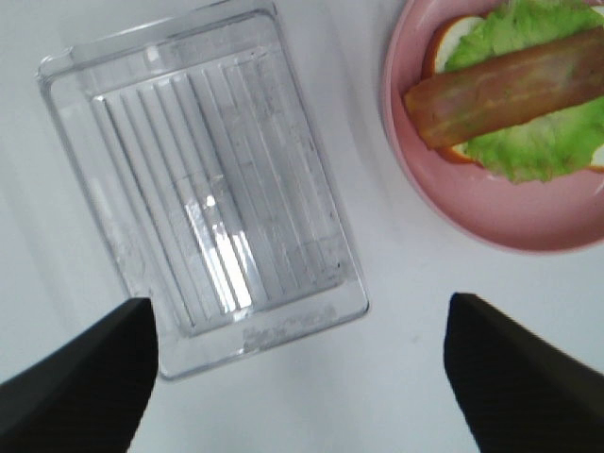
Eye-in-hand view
- vertical error from the gripper's centerline to the brown bacon strip, wrist view (inches): up: 1.5
- sideways and up-down end effector shift to the white bread slice at (449, 33) (inches): right: 3.8, then up: 2.7
- L/R of the plate at (535, 216) w.r.t. gripper: right
- TCP advance needed to reach the white bread slice at (449, 33) (inches): 8.2
- the brown bacon strip left-right relation to gripper: right
- forward gap from the jaw tips along the gripper's axis to the plate at (535, 216) (inches): 7.7
